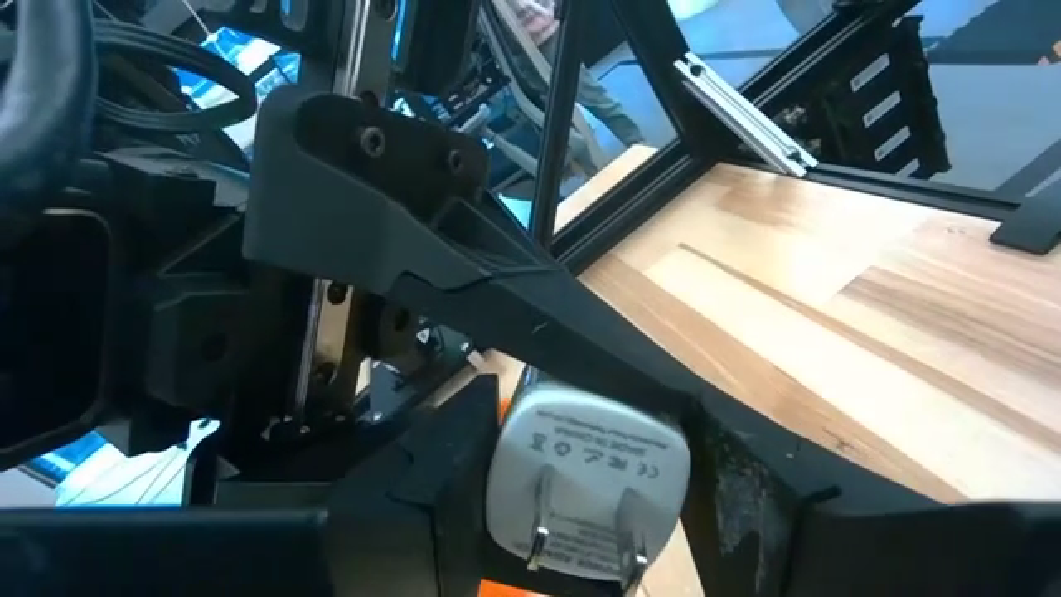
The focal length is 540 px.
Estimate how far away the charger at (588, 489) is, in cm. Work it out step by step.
True size ≈ 3.0 cm
Endpoints: (493, 461), (678, 516)
Size in the image = √((678 - 493)² + (516 - 461)²) = 193 px
Depth = focal length × true size / size in the image = 540 × 3.0 / 193 = 8.4 cm
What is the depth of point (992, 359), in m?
0.243
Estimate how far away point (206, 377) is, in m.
0.106
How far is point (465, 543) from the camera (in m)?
0.072
